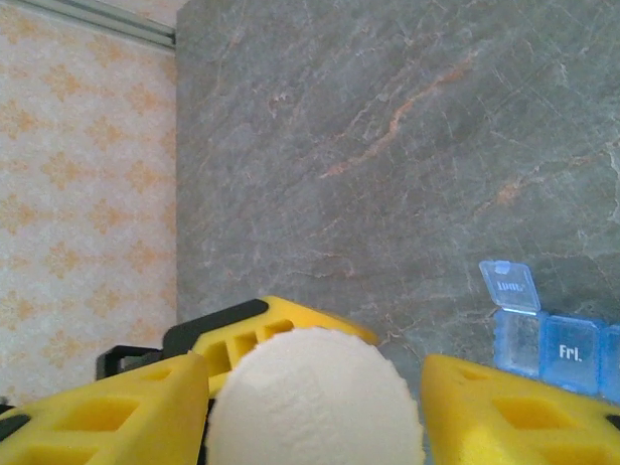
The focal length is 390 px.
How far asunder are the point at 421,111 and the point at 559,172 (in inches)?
4.53

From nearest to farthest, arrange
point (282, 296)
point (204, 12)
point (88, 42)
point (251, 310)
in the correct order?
point (251, 310), point (282, 296), point (204, 12), point (88, 42)

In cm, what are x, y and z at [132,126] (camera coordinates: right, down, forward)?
(-31.7, -19.0, 69.8)

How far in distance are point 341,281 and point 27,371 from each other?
1.749 feet

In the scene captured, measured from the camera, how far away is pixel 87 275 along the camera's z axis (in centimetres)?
65.2

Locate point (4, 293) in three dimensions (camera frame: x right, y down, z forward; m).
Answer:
(-0.450, 0.090, 0.579)

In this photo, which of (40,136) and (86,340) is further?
(86,340)

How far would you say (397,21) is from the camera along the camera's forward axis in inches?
13.01

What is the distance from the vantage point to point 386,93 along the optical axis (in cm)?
33.9

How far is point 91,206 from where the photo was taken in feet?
2.147

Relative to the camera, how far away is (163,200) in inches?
28.92

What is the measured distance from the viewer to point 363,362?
7.7 cm

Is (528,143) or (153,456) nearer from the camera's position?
(153,456)

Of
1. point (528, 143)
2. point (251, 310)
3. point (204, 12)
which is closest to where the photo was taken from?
point (251, 310)

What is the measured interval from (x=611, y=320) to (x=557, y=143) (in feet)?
0.361

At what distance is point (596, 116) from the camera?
0.227 metres

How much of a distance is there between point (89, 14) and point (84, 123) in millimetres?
175

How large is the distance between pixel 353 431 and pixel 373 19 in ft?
1.186

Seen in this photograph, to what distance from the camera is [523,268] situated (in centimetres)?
21.6

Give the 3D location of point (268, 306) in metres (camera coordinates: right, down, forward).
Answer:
(-0.014, 0.026, 0.137)

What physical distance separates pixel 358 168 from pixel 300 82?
0.434 ft

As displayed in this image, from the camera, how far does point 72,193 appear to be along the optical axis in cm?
63.6

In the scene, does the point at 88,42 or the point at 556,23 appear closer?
the point at 556,23
